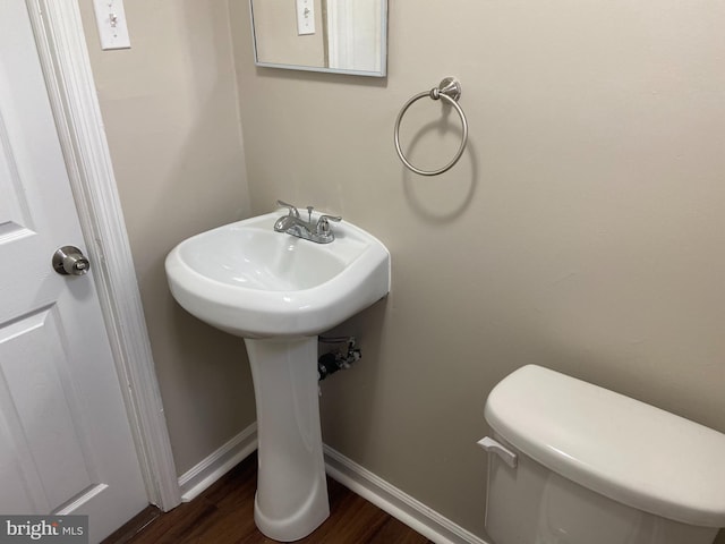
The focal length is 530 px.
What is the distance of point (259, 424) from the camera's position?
56.4 inches

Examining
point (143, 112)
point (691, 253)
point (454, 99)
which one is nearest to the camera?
point (691, 253)

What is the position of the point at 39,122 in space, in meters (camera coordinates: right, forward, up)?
(-0.67, 1.09, 0.31)

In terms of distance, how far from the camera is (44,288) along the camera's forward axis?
3.90 ft

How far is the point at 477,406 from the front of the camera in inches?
50.5

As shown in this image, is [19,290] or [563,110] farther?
[19,290]

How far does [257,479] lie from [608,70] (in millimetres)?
1490

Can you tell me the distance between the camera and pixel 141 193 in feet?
4.22

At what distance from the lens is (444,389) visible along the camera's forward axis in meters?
1.33

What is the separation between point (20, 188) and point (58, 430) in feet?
1.99

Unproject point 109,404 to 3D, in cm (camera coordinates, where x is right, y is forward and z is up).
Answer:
(-68, 141, -35)

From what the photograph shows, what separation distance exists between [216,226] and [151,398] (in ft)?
1.66

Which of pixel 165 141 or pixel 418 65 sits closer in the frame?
pixel 418 65

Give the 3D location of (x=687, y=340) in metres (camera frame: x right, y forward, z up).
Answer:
(0.57, 0.94, -0.12)

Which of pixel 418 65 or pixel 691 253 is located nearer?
pixel 691 253

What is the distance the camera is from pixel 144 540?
1523mm

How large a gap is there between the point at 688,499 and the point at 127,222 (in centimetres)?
124

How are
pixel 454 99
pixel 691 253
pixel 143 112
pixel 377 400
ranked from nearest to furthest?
pixel 691 253, pixel 454 99, pixel 143 112, pixel 377 400

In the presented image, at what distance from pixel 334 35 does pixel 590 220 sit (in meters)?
0.69

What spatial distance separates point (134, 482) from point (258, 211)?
0.88 metres

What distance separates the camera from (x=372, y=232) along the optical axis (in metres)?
1.31

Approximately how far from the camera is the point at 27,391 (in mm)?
1226

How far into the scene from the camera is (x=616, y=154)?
91 cm
